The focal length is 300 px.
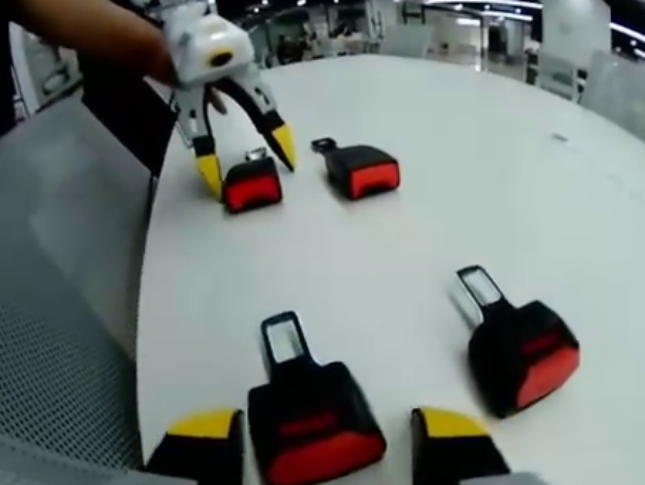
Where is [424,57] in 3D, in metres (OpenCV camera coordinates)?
(0.505, -0.939, 1.239)

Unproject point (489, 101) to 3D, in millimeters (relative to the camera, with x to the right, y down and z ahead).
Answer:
(364, -321, 536)

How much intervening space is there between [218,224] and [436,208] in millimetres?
189

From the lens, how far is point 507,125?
0.41 m

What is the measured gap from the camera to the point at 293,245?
21.8cm

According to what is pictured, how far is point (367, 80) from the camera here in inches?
29.47

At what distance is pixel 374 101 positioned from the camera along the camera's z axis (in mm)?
537

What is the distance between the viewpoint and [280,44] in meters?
4.88

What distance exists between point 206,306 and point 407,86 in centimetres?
69.6

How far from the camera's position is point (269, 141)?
0.30 meters

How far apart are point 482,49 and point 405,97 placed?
5690 mm

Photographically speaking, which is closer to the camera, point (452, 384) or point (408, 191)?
point (452, 384)

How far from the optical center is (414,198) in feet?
0.82

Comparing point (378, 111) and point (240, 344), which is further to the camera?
point (378, 111)

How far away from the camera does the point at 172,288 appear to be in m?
0.20

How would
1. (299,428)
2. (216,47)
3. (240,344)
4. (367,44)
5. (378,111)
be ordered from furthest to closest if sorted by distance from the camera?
(367,44) > (378,111) > (216,47) > (240,344) > (299,428)

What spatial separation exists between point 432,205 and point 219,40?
24.1cm

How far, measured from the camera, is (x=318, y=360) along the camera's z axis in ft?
0.47

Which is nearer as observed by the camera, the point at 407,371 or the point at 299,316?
the point at 407,371

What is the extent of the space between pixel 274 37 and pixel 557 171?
6.18 meters

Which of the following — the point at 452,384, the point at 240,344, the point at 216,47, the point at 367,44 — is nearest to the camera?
the point at 452,384

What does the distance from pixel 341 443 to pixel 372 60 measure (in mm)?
1468

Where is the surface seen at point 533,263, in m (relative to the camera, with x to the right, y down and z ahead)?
(0.152, 0.010, 0.178)
